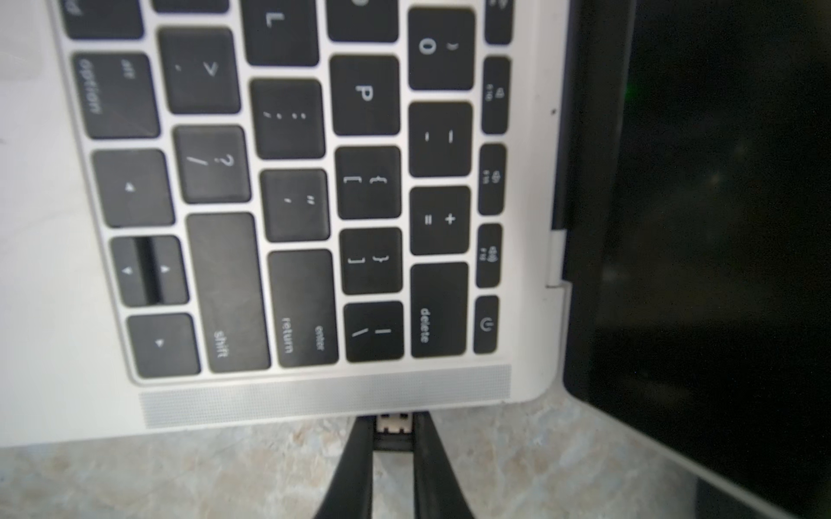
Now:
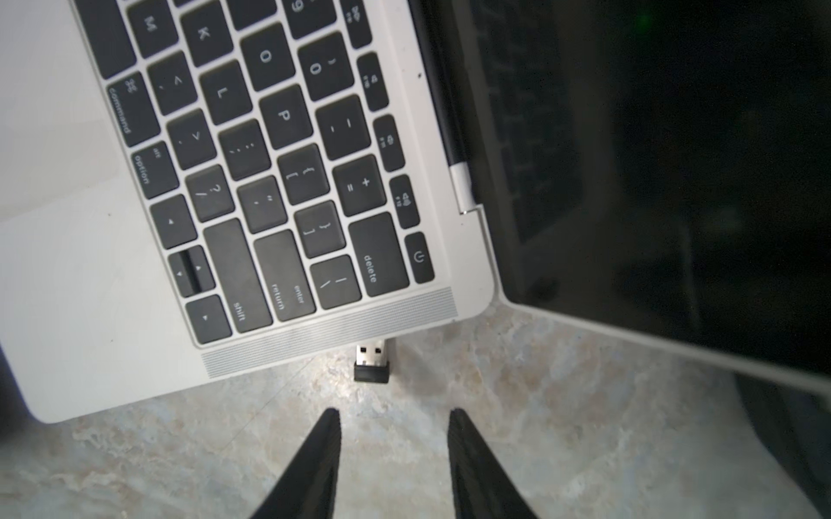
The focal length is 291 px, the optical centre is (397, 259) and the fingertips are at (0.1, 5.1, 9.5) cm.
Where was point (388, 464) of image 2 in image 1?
out of view
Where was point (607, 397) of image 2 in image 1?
[599, 487]
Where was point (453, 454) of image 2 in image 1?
out of view
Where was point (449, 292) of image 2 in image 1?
[508, 371]
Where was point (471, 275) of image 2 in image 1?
[536, 356]
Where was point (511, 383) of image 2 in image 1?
[521, 464]
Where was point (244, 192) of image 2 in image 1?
[272, 180]
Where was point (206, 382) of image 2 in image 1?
[139, 433]
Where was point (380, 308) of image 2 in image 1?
[423, 374]
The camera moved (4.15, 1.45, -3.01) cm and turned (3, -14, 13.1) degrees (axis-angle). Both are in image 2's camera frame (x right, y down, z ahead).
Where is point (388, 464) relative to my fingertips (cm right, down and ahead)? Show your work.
In image 1: out of view, so can't triangulate
Estimated depth ≈ 13.3 cm
Right of the camera ≈ -0.4 cm
Down from the camera ≈ 8.7 cm
From the fingertips = (right, down, depth) - fingertips = (-0.4, 8.7, 13.3) - (0.1, 5.1, 9.5) = (-0.5, 3.6, 3.8) cm
If I closed now, would that point be between the fingertips? no
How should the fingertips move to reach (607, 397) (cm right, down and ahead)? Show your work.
In image 1: (599, 487)
Lens distortion: small
With the camera's turn undone = (599, 487) rotated by (-3, 14, -13.1) degrees = (816, 503)
Shift in x = 816 - 607 = 209 px
Pixels from centre = 816 - 397 = 419 px
Depth = (focal length · move right - pixels from centre · move ahead) / shift = (291 · 4.15 - 419 · (-3.01)) / 209 = (1207.65 - (-1261.19)) / 209 = 2468.84 / 209 = 11.8 cm
Right of the camera ≈ 8.6 cm
Down from the camera ≈ 5.2 cm
From the fingertips = (right, down, depth) - fingertips = (8.6, 5.2, 11.8) - (0.1, 5.1, 9.5) = (8.5, 0.1, 2.3) cm
If I closed now, would that point be between the fingertips? no
